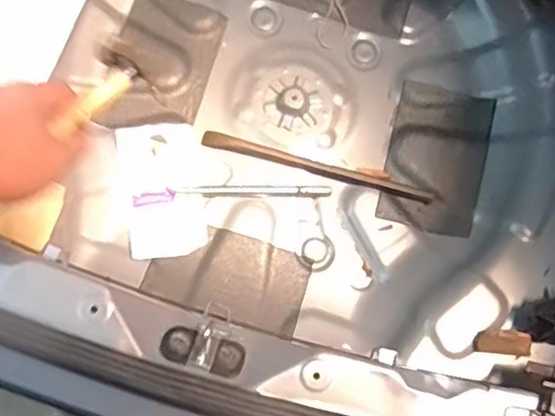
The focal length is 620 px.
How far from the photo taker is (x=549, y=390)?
2.368ft

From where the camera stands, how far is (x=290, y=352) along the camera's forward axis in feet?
2.382

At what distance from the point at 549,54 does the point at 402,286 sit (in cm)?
39.3

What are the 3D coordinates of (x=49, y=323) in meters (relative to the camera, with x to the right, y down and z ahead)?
(-0.259, 0.132, 0.691)

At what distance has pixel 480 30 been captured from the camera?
1005 millimetres

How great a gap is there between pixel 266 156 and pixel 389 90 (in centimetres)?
22.0

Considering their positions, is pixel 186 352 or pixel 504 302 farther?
pixel 504 302

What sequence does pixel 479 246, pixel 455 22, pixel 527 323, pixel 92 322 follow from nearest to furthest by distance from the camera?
pixel 92 322
pixel 527 323
pixel 479 246
pixel 455 22

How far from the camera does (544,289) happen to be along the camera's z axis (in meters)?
0.863

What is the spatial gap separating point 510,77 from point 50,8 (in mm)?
679

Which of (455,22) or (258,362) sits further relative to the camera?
(455,22)

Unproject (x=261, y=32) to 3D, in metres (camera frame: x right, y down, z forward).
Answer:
(-0.026, -0.267, 1.002)

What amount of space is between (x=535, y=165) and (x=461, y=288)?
0.706 feet

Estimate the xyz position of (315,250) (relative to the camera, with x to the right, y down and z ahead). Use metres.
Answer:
(0.057, 0.066, 0.942)

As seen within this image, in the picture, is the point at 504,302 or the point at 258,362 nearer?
the point at 258,362

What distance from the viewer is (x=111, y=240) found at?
0.883 meters

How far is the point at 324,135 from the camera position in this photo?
0.970 m

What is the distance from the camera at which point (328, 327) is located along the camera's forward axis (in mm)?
908

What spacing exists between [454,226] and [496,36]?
30.1 cm

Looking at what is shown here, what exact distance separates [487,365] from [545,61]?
448 millimetres

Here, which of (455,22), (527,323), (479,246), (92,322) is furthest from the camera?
(455,22)

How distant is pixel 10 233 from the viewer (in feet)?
2.667

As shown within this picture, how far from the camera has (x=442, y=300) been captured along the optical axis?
873 millimetres
